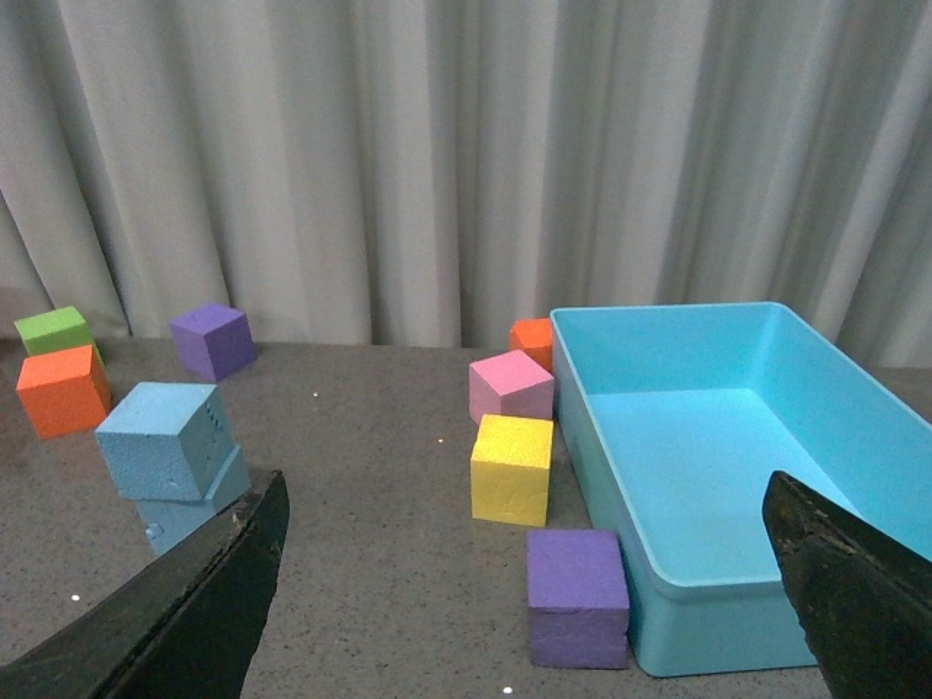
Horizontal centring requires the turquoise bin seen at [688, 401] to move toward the left.
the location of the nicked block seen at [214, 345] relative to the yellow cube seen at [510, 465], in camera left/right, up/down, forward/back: 12.0in left, 3.6in up and 7.9in forward
